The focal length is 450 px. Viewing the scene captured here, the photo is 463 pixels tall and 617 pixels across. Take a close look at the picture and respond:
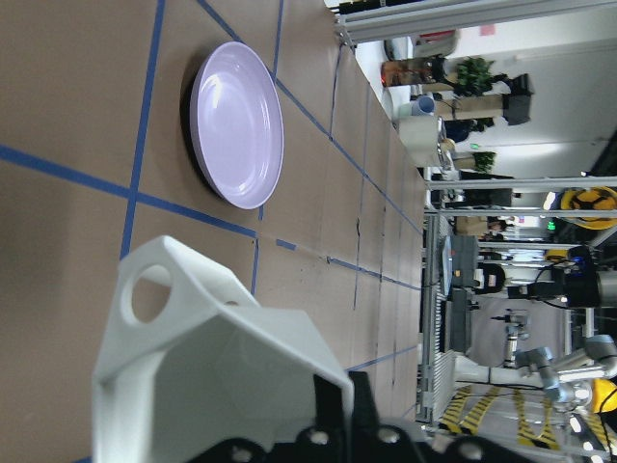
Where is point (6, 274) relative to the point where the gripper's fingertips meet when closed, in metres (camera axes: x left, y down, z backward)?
(0.226, -0.028, -0.150)

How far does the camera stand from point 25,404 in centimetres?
32.5

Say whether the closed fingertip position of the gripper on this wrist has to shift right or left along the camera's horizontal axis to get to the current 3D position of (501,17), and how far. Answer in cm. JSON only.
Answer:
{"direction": "right", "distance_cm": 32.9}

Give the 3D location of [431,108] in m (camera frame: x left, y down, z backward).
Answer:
(-0.475, -0.489, -1.786)

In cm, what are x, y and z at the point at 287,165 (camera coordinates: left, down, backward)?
(4.0, -10.5, -71.7)

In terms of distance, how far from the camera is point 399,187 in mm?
1518

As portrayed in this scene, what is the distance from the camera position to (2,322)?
0.309m

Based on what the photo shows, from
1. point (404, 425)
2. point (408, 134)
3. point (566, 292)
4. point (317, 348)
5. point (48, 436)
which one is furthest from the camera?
point (408, 134)

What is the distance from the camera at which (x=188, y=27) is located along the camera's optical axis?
480 mm

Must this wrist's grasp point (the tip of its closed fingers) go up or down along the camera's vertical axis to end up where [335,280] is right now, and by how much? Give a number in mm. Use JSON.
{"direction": "down", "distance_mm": 45}

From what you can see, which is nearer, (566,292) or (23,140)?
(23,140)

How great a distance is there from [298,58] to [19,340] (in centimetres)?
59.1

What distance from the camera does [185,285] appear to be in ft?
0.468

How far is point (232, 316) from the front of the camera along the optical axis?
0.140 m

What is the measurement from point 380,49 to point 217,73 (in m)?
1.133

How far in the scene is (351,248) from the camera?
1.035 meters

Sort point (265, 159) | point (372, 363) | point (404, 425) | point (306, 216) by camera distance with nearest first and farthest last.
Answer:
point (404, 425) → point (265, 159) → point (306, 216) → point (372, 363)

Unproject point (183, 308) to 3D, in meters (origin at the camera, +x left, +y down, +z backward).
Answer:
(0.040, 0.024, -0.139)

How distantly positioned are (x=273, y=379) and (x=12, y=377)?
0.802 feet

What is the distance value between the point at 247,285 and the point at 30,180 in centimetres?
32.6

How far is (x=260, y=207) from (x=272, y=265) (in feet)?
0.307

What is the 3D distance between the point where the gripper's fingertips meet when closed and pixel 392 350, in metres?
1.374

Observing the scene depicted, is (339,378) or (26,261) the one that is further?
(26,261)

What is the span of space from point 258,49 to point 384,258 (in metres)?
0.836

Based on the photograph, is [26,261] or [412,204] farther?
[412,204]

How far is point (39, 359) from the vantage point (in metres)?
0.334

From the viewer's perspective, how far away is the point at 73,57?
354 mm
